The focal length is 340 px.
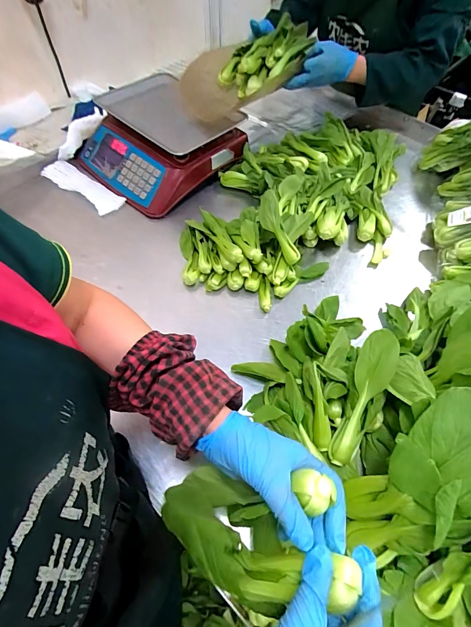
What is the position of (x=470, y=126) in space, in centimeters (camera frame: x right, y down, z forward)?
(55.0, -43.8, 79.3)

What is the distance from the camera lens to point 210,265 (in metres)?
0.697

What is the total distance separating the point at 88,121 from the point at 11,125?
29.7cm

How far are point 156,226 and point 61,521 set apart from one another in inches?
25.85

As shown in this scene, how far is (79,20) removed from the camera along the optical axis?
3.187ft

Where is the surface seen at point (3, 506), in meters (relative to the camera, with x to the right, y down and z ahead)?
(-0.135, 0.113, 0.197)

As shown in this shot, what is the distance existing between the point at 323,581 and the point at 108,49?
4.366 ft

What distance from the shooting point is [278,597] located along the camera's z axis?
0.283 meters

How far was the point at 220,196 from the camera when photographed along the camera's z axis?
87.4cm

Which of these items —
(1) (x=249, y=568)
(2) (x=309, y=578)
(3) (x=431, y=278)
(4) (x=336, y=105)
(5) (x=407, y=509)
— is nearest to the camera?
(2) (x=309, y=578)

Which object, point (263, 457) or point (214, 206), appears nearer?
point (263, 457)

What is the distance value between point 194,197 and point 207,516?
2.345 ft

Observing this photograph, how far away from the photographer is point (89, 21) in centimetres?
98.5

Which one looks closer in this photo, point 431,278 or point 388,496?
point 388,496

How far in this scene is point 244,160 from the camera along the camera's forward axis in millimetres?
873

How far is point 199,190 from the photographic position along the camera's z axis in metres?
0.835

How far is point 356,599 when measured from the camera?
265 millimetres

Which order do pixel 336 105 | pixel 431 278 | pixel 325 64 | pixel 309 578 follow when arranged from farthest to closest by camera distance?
pixel 336 105 > pixel 325 64 > pixel 431 278 > pixel 309 578

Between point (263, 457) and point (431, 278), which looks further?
point (431, 278)

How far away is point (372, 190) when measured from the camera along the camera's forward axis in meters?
0.810

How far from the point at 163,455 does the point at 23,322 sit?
0.360m

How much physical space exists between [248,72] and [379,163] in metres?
0.402

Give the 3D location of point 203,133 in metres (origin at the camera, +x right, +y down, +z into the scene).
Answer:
(-0.080, -0.457, 0.857)
